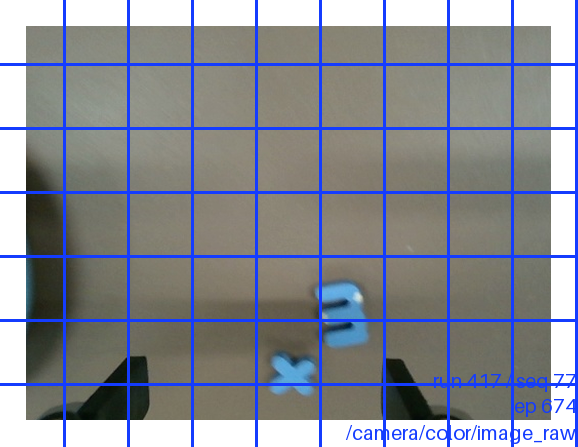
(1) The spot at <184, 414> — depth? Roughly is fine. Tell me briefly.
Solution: Somewhere near 24 cm.
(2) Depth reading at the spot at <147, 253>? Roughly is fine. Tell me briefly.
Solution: That's 22 cm.
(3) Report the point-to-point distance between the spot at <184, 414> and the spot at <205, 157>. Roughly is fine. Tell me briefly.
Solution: ~16 cm
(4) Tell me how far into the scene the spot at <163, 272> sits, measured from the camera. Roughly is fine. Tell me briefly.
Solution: The depth is 23 cm.
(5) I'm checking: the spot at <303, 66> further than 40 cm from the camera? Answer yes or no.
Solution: no
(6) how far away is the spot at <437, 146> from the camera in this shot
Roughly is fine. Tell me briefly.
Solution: Estimated at 21 cm.
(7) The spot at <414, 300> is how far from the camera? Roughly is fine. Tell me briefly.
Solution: The camera is 22 cm from the spot at <414, 300>.
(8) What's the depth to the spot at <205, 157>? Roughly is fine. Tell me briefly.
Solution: About 21 cm from the camera.
